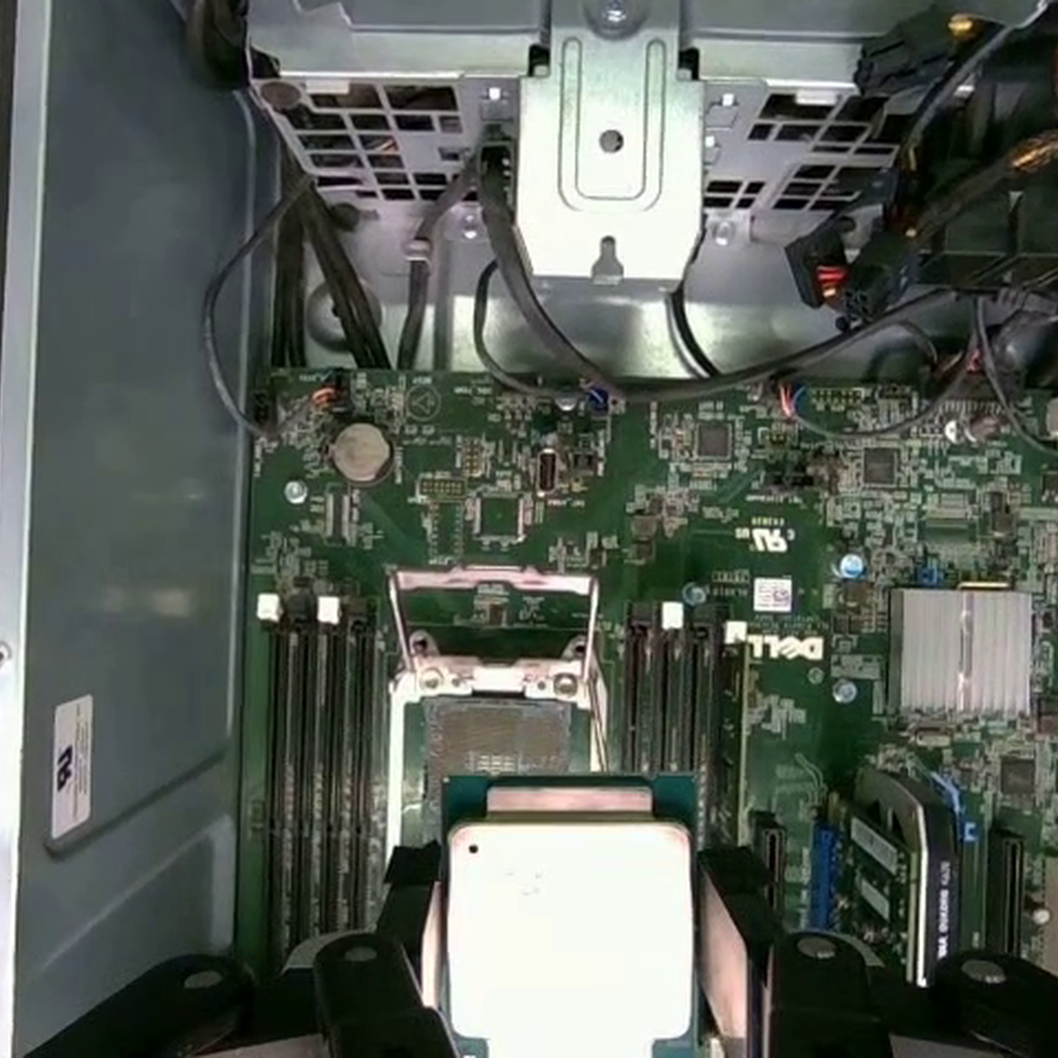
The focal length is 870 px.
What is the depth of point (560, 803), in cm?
15.1
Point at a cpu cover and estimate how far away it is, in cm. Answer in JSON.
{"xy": [490, 583], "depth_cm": 30.7}
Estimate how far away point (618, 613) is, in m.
0.306
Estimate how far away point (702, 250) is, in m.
0.319
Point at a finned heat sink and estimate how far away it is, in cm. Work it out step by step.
Pixel: (959, 651)
Opposite edges: (893, 654), (1032, 654)
Size in the image = 1032 - 893 = 139 px
True size ≈ 4.6 cm
Depth = focal length · true size / size in the image = 870 · 4.6 / 139 = 28.8 cm
